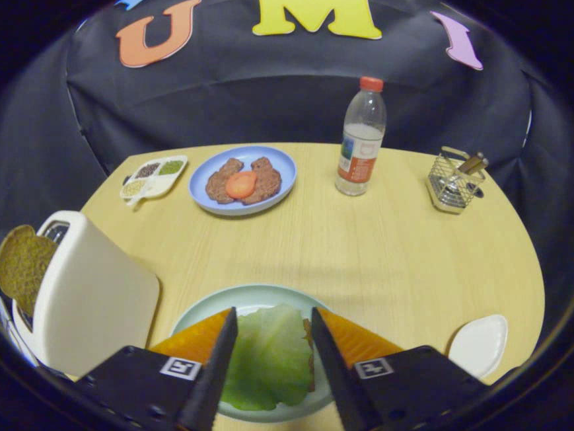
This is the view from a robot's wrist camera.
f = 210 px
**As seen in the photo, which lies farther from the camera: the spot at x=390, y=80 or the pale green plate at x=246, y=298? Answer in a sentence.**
The more distant is the spot at x=390, y=80.

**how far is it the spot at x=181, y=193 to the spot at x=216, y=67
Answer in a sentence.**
It comes to 43.5 centimeters.

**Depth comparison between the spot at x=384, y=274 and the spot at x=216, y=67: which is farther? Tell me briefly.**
The spot at x=216, y=67, by depth.

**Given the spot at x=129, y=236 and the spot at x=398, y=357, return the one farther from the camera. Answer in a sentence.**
I'd go with the spot at x=129, y=236.

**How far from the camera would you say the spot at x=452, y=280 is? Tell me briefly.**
Maybe 23.5 centimeters.

